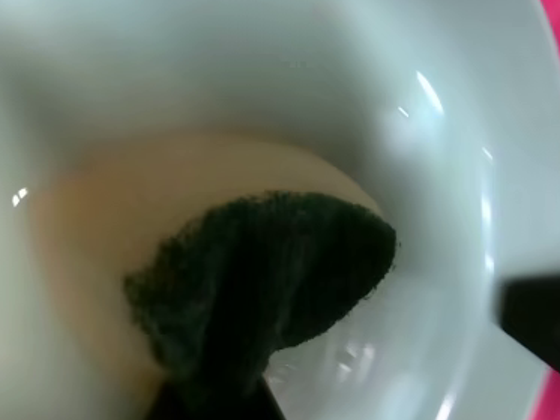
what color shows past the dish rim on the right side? bright pink
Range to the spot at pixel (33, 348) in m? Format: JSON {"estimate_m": 0.079}
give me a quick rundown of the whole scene Close-up view into a glossy whitish dish with bright reflections, with a dark green, rough, sponge-like piece in the middle. A blurry tan patch shows behind it, and black parts, likely the gripper, come in at the bottom and right edge. A bit of pink is visible outside the rim.
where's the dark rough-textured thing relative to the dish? It's in or just over the shiny pale dish.
